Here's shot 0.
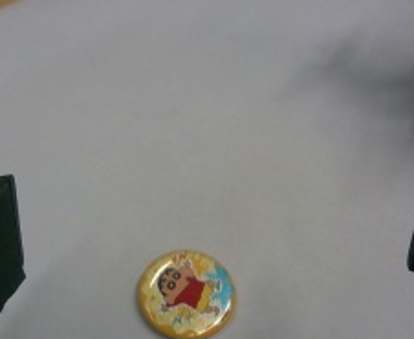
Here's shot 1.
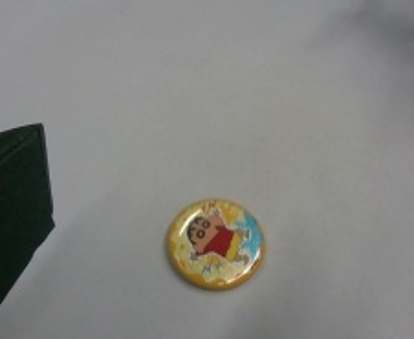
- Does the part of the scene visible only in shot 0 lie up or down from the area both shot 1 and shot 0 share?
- Up.
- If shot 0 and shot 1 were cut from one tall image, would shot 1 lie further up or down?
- Down.
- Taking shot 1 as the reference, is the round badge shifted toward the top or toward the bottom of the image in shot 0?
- Toward the bottom.
